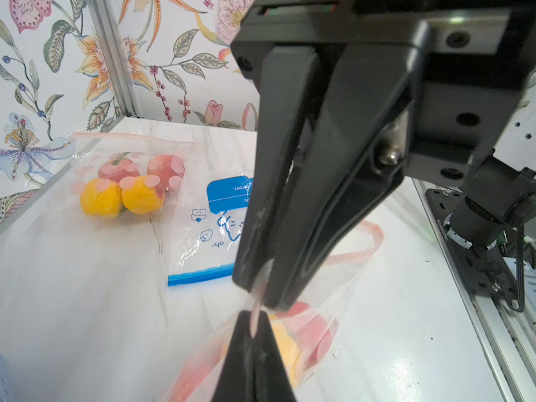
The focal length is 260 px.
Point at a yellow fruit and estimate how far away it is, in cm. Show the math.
Location: (100, 195)
Edge pixels: (101, 178), (101, 215)
Apparent size = 215 - 178 = 37 px
True size ≈ 5.6 cm
Depth = focal length × true size / apparent size = 260 × 5.6 / 37 = 39.4 cm
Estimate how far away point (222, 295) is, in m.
0.36
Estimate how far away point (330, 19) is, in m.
0.09
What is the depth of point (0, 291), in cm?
35.4
